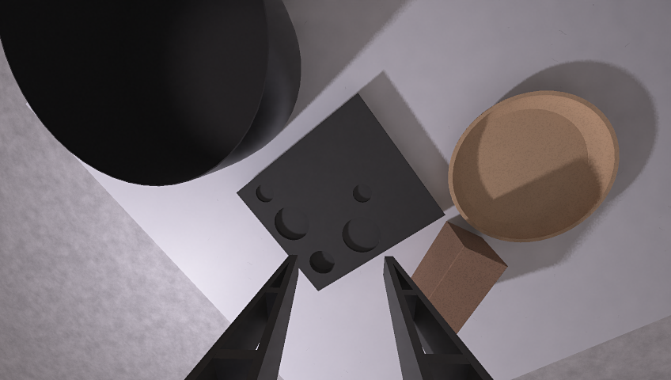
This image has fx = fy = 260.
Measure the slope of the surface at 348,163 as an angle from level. ~0°.
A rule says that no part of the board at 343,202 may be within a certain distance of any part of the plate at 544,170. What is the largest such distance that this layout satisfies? ~1.5 centimeters.
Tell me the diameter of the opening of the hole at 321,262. ~3.5 centimeters.
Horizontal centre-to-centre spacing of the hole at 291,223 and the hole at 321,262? ~6.8 centimeters.
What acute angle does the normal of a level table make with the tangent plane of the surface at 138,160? ~2°.
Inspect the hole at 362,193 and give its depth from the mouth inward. ~0.4 centimeters.
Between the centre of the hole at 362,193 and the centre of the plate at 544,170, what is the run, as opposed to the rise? ~18.6 centimeters.
